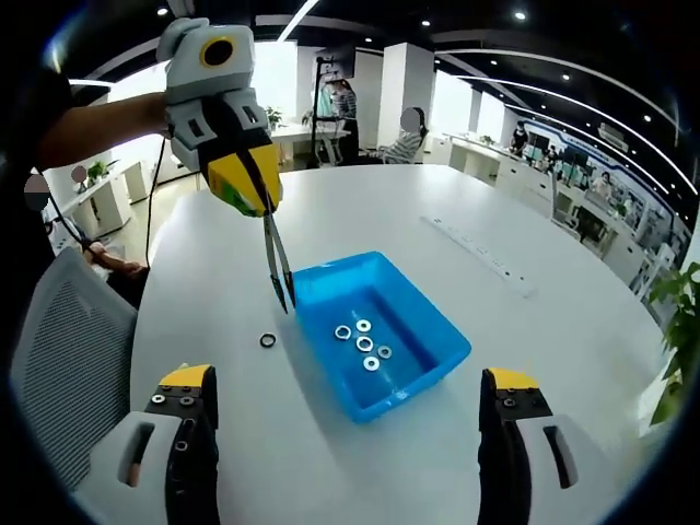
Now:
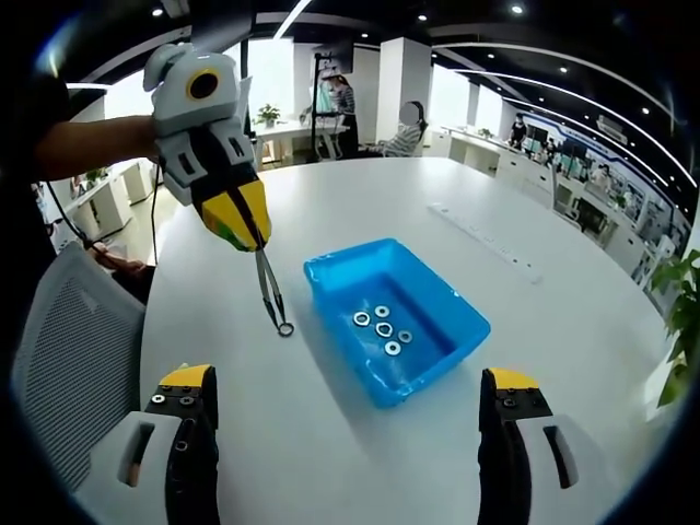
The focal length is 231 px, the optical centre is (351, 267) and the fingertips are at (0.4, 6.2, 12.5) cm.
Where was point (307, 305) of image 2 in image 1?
[291, 317]
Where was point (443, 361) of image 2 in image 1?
[422, 378]
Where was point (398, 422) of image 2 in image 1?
[374, 438]
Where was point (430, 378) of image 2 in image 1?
[408, 396]
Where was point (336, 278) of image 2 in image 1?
[319, 291]
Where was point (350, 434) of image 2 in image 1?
[327, 449]
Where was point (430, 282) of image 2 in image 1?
[412, 298]
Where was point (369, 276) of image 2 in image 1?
[353, 289]
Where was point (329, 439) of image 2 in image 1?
[306, 450]
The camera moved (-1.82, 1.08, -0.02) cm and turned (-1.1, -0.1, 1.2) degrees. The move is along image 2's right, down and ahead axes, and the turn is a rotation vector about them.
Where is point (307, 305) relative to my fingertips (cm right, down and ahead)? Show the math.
Same point in image 1: (291, 317)
Lens distortion: too large to triangulate
Depth ≈ 26.5 cm
Right of the camera ≈ -5.1 cm
Down from the camera ≈ 4.5 cm
Offset = (right, down, depth) - fingertips = (-5.1, 4.5, 26.5) - (0.4, 6.2, 12.5) = (-5.5, -1.7, 14.0) cm
Between the fingers? no
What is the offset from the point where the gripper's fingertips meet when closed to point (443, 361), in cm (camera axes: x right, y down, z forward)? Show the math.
Same point in image 1: (422, 378)
Lens distortion: too large to triangulate
Depth ≈ 15.7 cm
Right of the camera ≈ 7.1 cm
Down from the camera ≈ 7.2 cm
Offset = (right, down, depth) - fingertips = (7.1, 7.2, 15.7) - (0.4, 6.2, 12.5) = (6.7, 1.0, 3.2) cm
Between the fingers? no
